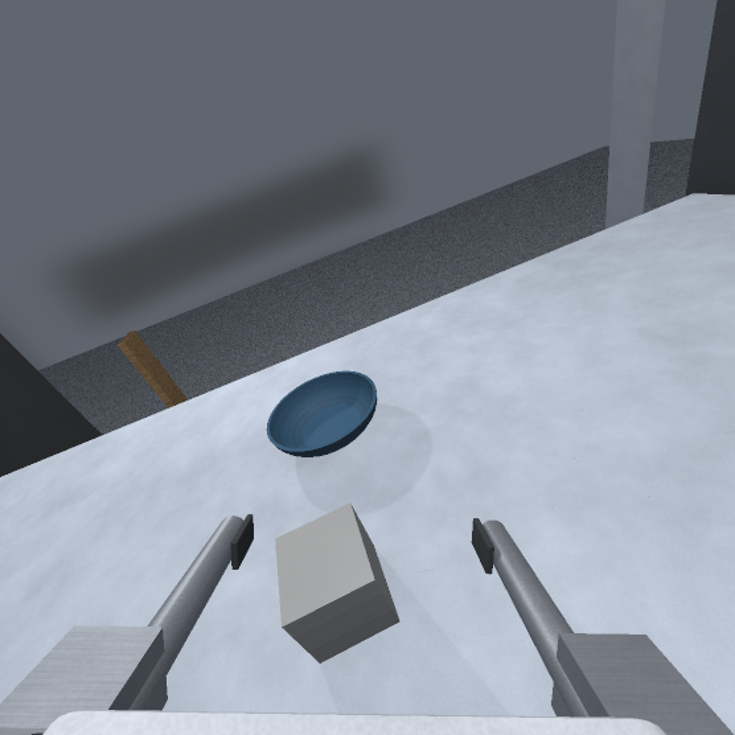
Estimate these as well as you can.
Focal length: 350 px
Q1. Along the viewing direction, how far away is the bowl @ [323, 414]? No need to be exact.
A1. 37 centimeters

Q2. What depth would a depth sensor at the camera report for the block @ [332, 584]? No need to be exact.
A2. 18 centimeters

Q3. Okay, how far behind point [684, 555] does point [50, 586] sit? No need to be exact.
A3. 12 centimeters

Q4. Give me the range from the camera to point [224, 690]. No need to be exact.
A4. 20 centimeters

Q5. what is distance of point [296, 366] to the camera
No need to be exact.
A5. 49 centimeters

